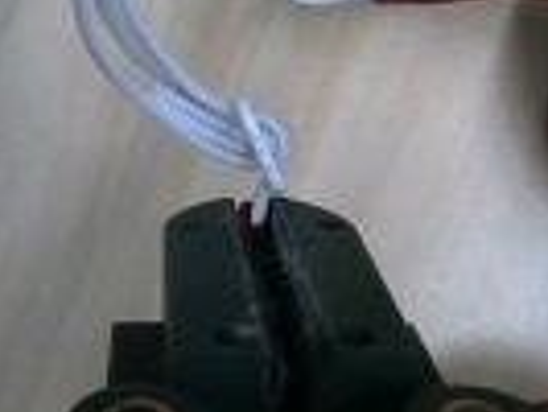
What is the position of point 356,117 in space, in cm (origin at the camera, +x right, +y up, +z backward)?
(1.2, 1.4, -14.3)

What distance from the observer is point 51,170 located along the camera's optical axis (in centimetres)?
14.2

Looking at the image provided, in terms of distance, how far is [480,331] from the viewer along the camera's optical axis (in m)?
0.148

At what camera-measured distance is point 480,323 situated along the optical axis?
0.484 ft

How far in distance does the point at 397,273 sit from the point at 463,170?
19mm

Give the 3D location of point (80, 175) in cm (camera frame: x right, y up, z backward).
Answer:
(-3.1, 0.5, -14.2)

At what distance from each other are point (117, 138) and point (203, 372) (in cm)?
7.1

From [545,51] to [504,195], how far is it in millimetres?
23

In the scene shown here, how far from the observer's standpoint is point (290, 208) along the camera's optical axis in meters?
0.115

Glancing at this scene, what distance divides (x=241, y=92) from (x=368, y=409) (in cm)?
7.4

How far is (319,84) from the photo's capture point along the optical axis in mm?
142

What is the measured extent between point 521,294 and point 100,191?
6.9cm

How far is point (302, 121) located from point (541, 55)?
38mm

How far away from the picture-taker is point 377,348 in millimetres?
79

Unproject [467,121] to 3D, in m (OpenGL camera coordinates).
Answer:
(0.030, 0.013, -0.144)

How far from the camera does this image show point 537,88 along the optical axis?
14.4 cm

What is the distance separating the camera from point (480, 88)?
0.472 feet

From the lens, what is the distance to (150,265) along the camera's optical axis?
5.67 inches
